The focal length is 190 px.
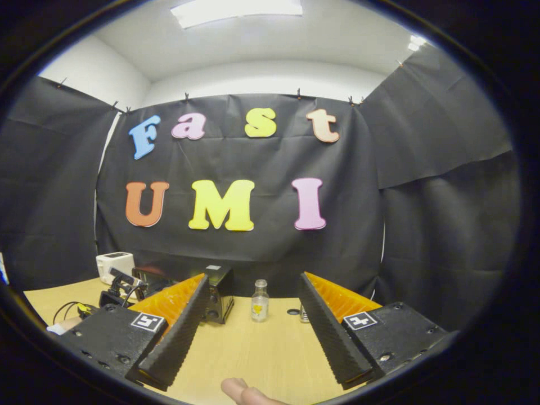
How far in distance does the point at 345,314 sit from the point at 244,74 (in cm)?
186.4

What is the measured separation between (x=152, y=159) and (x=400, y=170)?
1.426 metres

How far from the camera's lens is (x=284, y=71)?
4.232ft

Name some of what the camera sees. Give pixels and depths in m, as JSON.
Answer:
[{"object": "oven", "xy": [219, 292], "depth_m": 0.471}]

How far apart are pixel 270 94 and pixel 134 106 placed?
1249mm

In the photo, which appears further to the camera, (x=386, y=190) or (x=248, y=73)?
(x=248, y=73)

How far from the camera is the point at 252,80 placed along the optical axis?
1.226 meters

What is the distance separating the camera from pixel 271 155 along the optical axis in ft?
3.256

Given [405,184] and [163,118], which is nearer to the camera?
[405,184]

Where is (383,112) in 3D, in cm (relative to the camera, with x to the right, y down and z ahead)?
(70.4, -61.4, 79.7)

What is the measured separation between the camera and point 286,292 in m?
0.820

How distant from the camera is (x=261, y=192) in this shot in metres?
0.938

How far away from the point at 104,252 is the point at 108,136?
99.8cm

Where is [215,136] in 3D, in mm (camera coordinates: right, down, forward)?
(-328, -465, 1008)

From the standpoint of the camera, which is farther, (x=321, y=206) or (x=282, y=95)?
(x=282, y=95)

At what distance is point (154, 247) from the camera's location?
84.0 centimetres

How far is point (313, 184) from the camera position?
941 mm

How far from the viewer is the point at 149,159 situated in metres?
0.938
